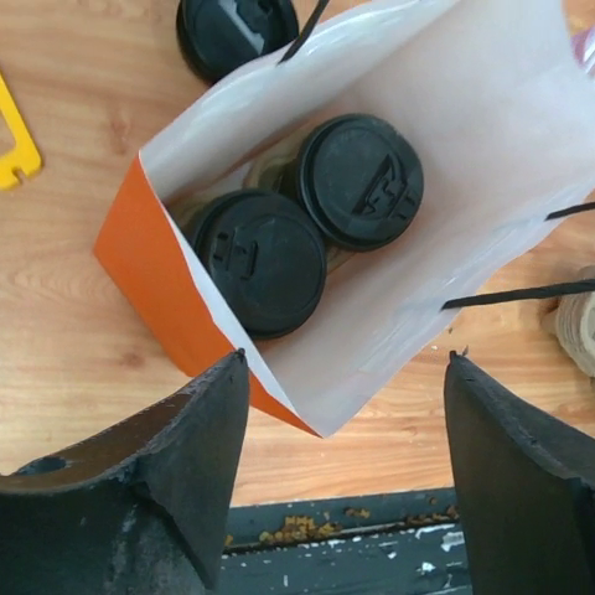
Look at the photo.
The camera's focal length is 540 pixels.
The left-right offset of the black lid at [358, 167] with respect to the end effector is 0.5 centimetres to the right.
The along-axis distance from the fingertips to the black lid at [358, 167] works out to 20.3 centimetres.
